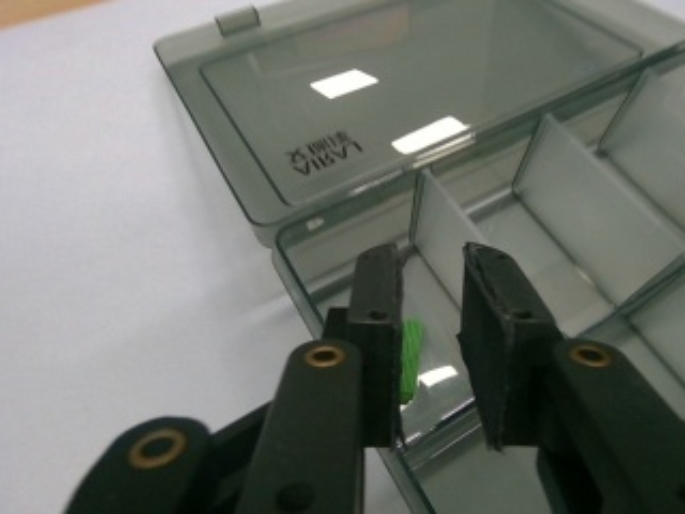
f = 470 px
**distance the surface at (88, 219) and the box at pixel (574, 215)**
Around 7.0 inches.

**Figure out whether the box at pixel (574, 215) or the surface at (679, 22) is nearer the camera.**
The box at pixel (574, 215), by the look of it.

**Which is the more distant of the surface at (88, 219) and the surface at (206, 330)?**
Probably the surface at (88, 219).

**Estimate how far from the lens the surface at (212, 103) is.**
The camera is 7.8 inches from the surface at (212, 103).

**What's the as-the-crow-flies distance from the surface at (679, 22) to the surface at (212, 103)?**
Just about 8.0 inches.

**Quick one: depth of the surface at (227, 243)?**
About 6.9 inches from the camera.

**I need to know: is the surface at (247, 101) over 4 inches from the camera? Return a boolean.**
True

